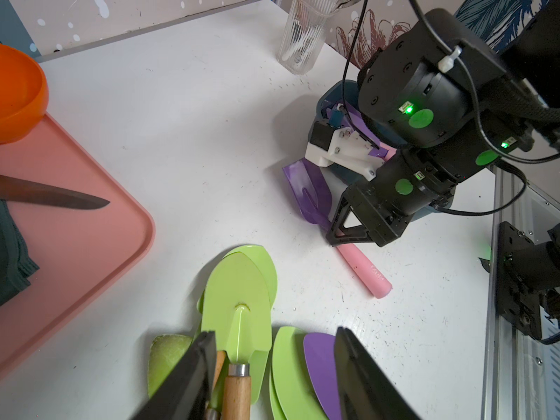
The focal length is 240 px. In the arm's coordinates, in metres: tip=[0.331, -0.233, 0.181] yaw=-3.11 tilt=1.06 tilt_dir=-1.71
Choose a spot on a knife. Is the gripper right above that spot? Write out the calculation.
Knife: pixel (48, 196)
Going straight down, the gripper lands at: (230, 353)
Gap right in the image ≈ -0.196 m
Gap up in the image ≈ 0.129 m
Image right, in the arm's axes = (cos(yaw), sin(yaw)) = (cos(-3.11), sin(-3.11)) = (-1.000, -0.032)
Image up, in the arm's axes = (-sin(yaw), cos(yaw)) = (0.032, -1.000)
Move = gap right · image right + gap up · image up = -0.196 · (-1.000, -0.032) + 0.129 · (0.032, -1.000) = (0.200, -0.123) m
Target = tip + move = (0.331, -0.233) + (0.200, -0.123) = (0.531, -0.356) m
Distance to move = √(0.200² + (-0.123)²) = 0.235 m
Lined up (within 0.02 m)? 0.235 ≥ 0.02, so no
